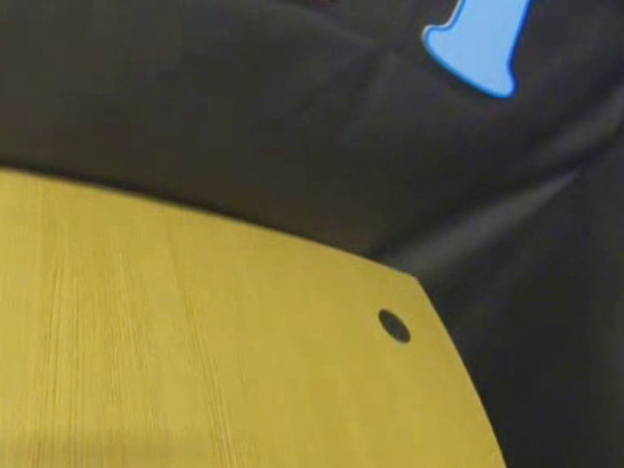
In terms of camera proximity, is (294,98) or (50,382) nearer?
(50,382)

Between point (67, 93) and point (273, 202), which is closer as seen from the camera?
point (67, 93)

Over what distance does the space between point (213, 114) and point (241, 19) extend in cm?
12.1

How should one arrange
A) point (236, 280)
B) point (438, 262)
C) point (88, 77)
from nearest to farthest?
point (88, 77) < point (236, 280) < point (438, 262)

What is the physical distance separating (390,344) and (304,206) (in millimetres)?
222

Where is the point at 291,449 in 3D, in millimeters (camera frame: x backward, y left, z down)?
(-422, 8, 211)

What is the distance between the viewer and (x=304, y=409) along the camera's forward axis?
472mm

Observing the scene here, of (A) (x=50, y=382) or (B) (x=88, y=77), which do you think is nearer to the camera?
(A) (x=50, y=382)

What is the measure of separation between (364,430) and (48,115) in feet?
1.565

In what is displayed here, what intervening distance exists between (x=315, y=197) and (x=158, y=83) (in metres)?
0.252

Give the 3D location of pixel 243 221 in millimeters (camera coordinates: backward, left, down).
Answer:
(-698, 93, -18)

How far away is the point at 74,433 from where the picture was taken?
308 millimetres

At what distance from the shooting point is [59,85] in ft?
1.414

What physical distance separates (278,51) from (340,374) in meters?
0.378

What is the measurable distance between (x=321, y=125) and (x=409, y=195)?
0.179 m

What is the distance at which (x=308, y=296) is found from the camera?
2.079 ft

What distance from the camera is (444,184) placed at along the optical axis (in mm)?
686

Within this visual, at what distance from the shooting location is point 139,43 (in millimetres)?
430

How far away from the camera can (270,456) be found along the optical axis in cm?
40.2

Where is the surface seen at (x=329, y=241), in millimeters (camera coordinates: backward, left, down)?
(-708, -24, 11)

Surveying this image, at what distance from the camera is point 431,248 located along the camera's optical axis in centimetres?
72.5

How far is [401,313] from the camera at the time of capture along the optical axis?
749 mm

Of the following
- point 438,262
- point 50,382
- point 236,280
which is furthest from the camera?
point 438,262
